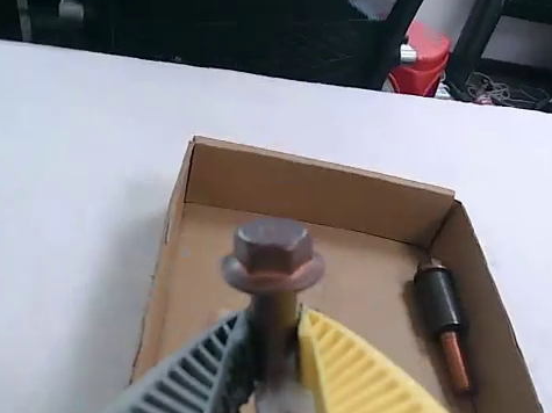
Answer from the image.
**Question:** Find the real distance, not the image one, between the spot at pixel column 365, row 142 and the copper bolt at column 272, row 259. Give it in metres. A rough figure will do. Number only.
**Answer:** 0.31

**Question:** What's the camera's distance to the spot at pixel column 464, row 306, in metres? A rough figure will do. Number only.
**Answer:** 0.27

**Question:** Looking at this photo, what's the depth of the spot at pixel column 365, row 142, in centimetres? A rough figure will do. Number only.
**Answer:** 40

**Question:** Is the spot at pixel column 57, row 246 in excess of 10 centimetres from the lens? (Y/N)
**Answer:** Y

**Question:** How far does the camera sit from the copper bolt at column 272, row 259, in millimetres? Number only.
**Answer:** 105

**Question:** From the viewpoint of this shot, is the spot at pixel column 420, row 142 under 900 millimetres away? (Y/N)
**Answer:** Y

